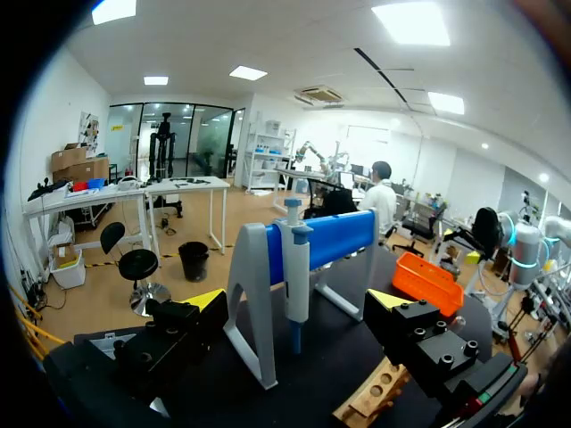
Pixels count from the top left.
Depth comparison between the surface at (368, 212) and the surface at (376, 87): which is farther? The surface at (376, 87)
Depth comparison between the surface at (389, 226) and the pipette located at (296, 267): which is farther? The surface at (389, 226)
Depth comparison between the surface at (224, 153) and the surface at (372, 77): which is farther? The surface at (224, 153)
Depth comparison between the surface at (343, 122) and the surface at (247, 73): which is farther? The surface at (343, 122)
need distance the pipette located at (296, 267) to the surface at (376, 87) 3.55 meters
